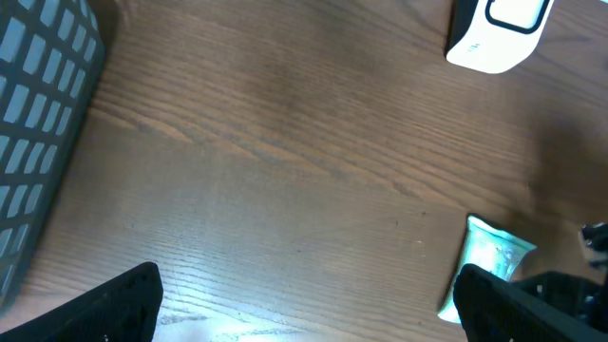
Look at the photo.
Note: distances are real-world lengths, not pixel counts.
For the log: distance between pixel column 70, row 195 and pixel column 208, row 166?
5.6 in.
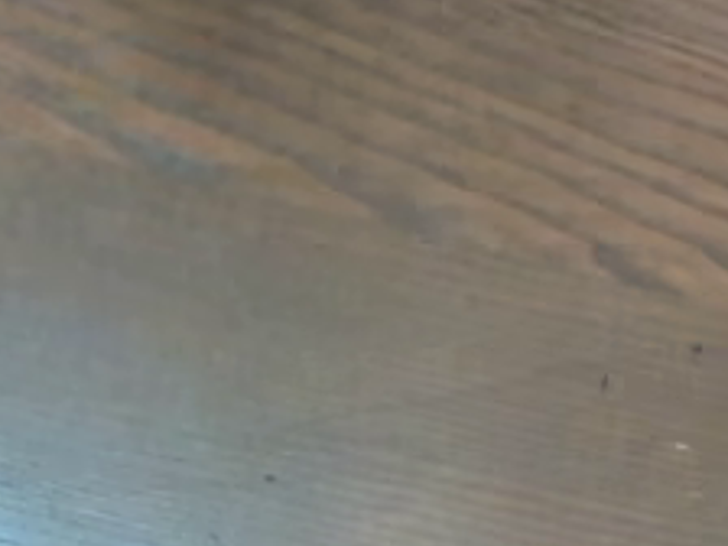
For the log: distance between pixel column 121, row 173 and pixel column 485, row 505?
6.7 in.
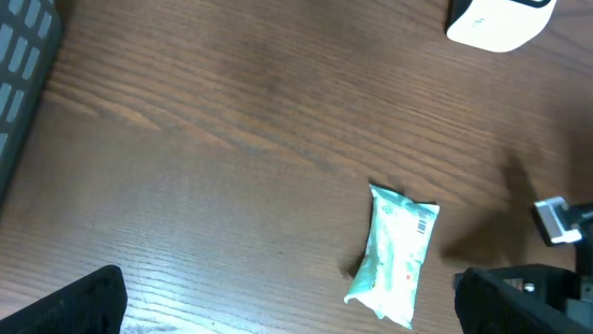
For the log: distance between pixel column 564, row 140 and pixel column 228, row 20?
16.7 in.
